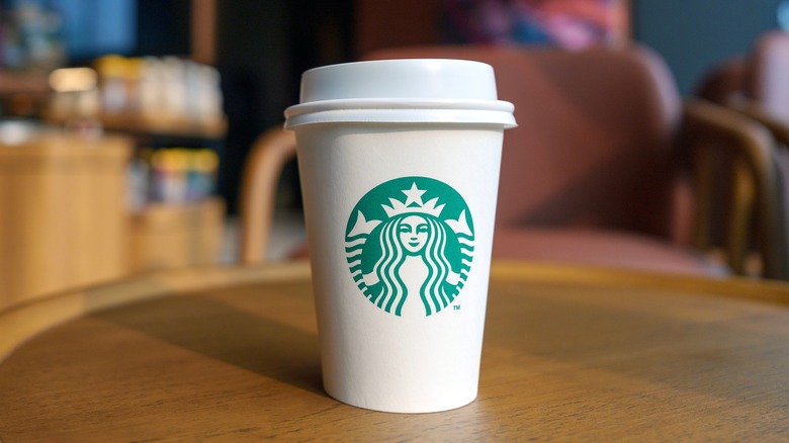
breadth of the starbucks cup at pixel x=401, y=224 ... 7.6 centimetres
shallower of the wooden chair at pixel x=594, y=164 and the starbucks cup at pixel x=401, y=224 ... the starbucks cup
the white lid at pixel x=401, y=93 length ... 8.9 centimetres
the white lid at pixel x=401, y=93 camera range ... 39.8 centimetres
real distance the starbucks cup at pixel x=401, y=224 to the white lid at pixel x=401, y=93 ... 5.2 centimetres
